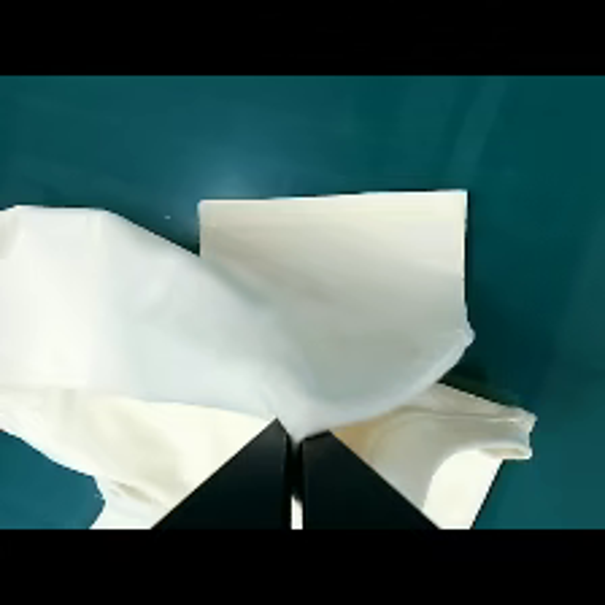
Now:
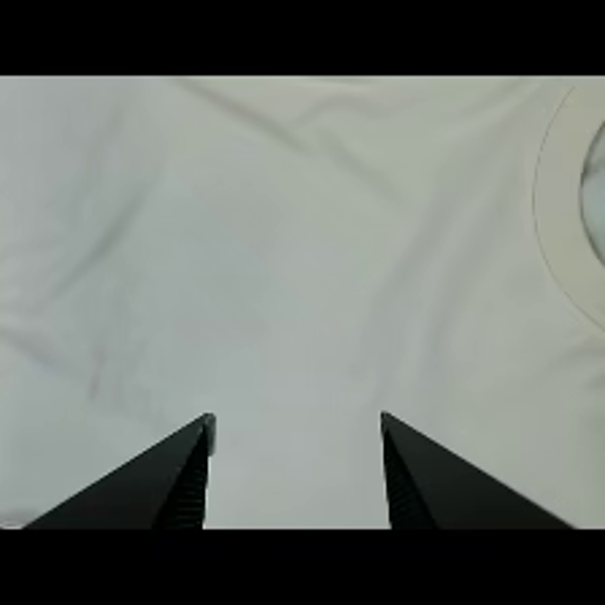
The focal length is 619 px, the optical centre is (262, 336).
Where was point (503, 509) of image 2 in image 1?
on the gripper
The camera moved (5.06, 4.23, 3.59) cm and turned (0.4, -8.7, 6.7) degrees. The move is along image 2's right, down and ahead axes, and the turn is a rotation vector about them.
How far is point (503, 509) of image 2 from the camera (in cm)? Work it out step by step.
Same point in image 1: it moves with the camera, so can't triangulate
Depth by eye ≈ 10.9 cm
